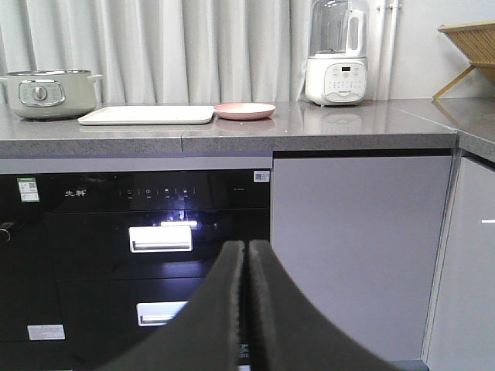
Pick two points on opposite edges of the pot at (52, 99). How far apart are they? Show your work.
Real size ≈ 13.5 cm
Edges: (51, 70), (53, 117)
Apparent size = √((53 - 51)² + (117 - 70)²) = 47 px
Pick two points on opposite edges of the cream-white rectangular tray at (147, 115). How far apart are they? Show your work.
Real size ≈ 38.3 cm
Edges: (85, 115), (212, 115)
Apparent size = 212 - 85 = 127 px
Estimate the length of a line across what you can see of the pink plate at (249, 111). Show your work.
Real size ≈ 17.7 cm
Edges: (214, 111), (273, 111)
Apparent size = 273 - 214 = 59 px
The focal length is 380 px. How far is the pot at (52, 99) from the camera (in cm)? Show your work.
Depth = focal length × real size / apparent size = 380 × 13.5 / 47 = 109.1 cm
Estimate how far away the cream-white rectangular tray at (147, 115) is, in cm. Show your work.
Depth = focal length × real size / apparent size = 380 × 38.3 / 127 = 114.6 cm
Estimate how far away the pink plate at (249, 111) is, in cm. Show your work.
Depth = focal length × real size / apparent size = 380 × 17.7 / 59 = 114.0 cm
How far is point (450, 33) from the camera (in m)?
1.413
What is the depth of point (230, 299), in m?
0.083
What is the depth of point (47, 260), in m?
1.045
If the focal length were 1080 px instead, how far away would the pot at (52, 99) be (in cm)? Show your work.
Depth = focal length × real size / apparent size = 1080 × 13.5 / 47 = 310.2 cm
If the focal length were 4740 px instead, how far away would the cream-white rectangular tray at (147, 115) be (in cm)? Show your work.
Depth = focal length × real size / apparent size = 4740 × 38.3 / 127 = 1429.5 cm
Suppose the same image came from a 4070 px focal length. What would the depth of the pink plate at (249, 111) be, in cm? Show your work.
Depth = focal length × real size / apparent size = 4070 × 17.7 / 59 = 1221.0 cm
